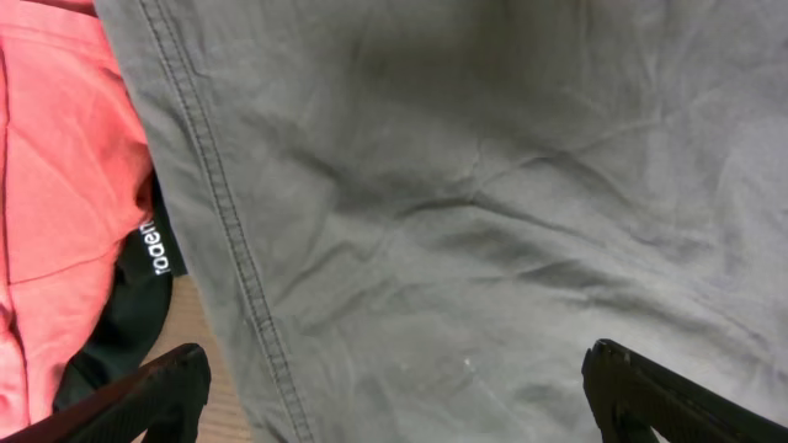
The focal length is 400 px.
Q1. left or right of the jaws: the black garment at (111,356)
A. right
B. left
A1. B

